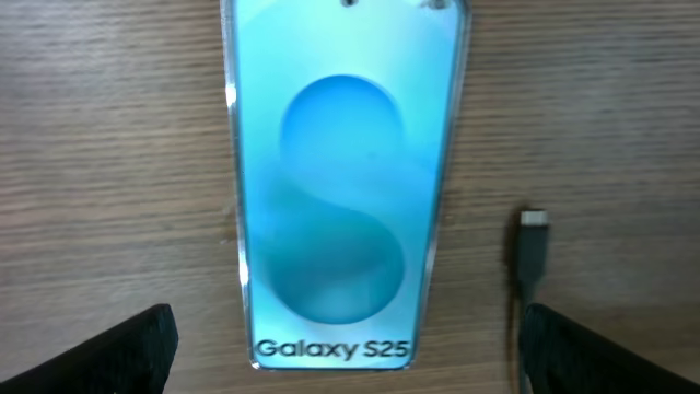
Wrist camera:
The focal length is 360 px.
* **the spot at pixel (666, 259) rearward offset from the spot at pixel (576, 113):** 2.7 cm
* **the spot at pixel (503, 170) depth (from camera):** 13.4 cm
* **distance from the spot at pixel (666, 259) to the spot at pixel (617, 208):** 4.0 cm
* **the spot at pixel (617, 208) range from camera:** 14.3 cm
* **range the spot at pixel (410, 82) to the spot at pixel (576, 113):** 6.6 cm
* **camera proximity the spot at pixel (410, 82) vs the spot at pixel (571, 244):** the spot at pixel (410, 82)
